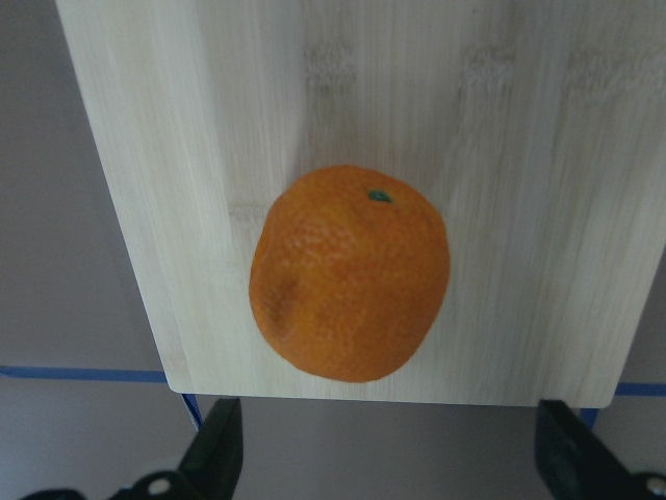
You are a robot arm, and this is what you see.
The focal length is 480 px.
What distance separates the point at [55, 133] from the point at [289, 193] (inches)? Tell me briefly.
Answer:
Straight line: 4.5 inches.
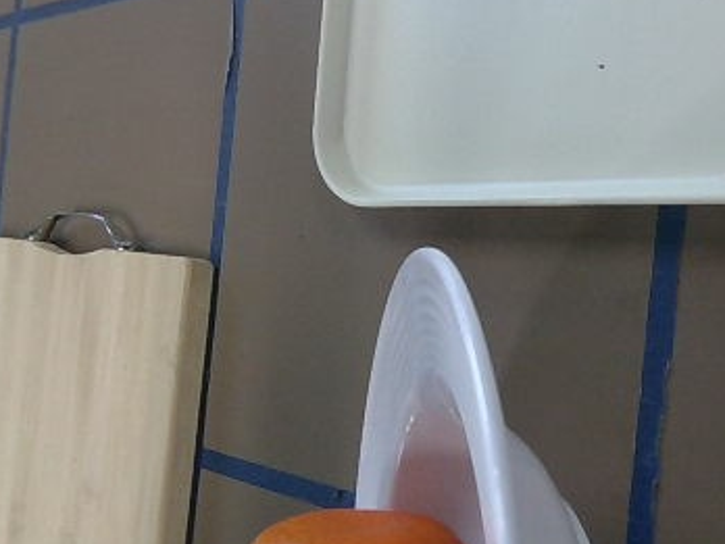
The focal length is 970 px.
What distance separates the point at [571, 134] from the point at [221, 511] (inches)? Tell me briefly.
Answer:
Straight line: 9.7 inches.
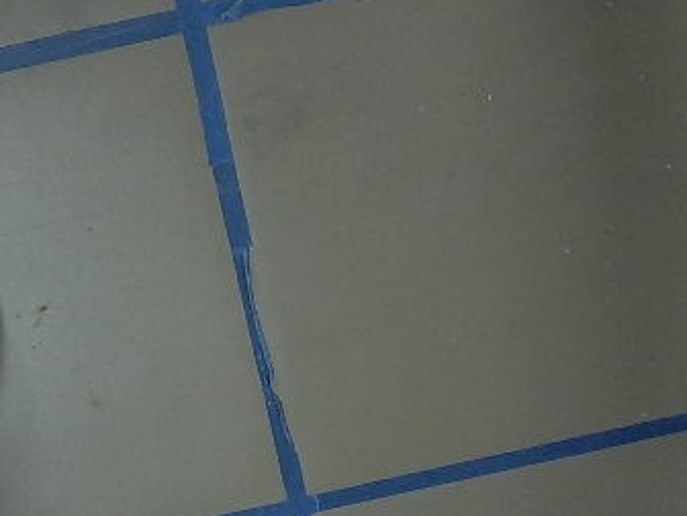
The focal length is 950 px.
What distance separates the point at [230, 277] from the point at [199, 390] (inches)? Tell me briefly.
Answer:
Straight line: 2.3 inches.
